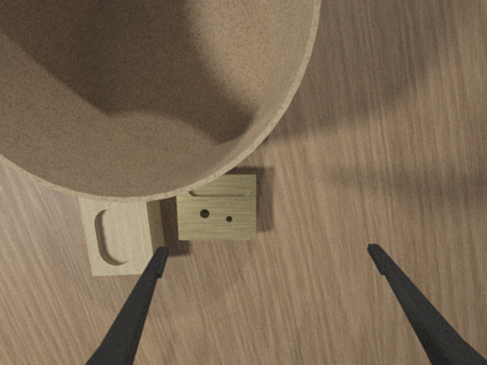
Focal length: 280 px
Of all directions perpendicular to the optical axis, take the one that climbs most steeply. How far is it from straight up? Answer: 78°
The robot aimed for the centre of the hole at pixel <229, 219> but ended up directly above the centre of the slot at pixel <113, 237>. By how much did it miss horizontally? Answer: 9 centimeters
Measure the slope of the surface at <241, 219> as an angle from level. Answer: 0°
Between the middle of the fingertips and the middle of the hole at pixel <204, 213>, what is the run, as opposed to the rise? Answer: 5 centimeters
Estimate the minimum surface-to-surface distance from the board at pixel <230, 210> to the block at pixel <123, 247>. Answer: 2 centimeters
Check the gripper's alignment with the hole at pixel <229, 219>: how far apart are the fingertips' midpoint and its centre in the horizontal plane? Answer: 3 centimeters
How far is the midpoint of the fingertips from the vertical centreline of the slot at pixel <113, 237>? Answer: 12 centimeters
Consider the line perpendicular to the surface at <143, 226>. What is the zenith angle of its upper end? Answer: 0°
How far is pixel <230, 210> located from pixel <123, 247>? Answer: 9 centimeters
